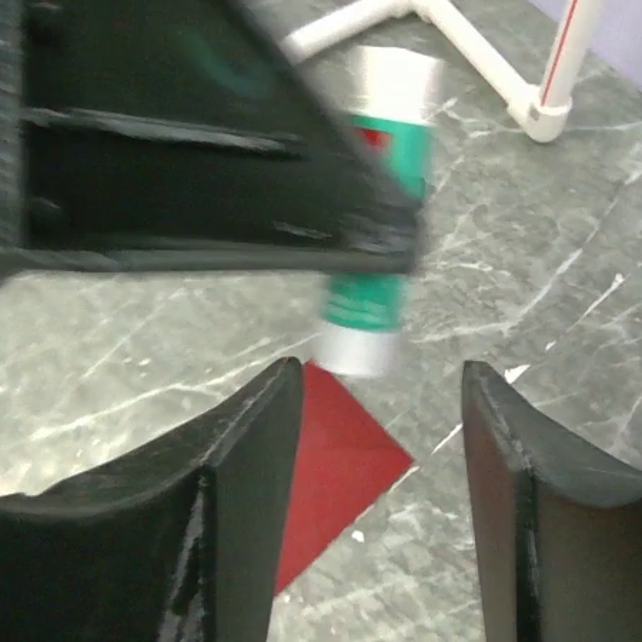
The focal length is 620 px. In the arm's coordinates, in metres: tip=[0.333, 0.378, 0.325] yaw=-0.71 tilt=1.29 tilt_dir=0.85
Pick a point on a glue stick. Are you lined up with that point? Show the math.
Glue stick: pixel (394, 72)
Where the gripper would land, going straight down: (383, 374)
Gap right in the image ≈ 0.002 m
Gap up in the image ≈ 0.051 m
Image right, in the arm's axes = (cos(yaw), sin(yaw)) = (cos(-0.71), sin(-0.71)) = (0.758, -0.652)
Image up, in the arm's axes = (-sin(yaw), cos(yaw)) = (0.652, 0.758)
Move = gap right · image right + gap up · image up = 0.002 · (0.758, -0.652) + 0.051 · (0.652, 0.758) = (0.035, 0.037) m
Goal = tip + move = (0.333, 0.378) + (0.035, 0.037) = (0.368, 0.415) m
Distance to move = √(0.035² + 0.037²) = 0.051 m
Lined up (within 0.02 m)? 0.051 ≥ 0.02, so no
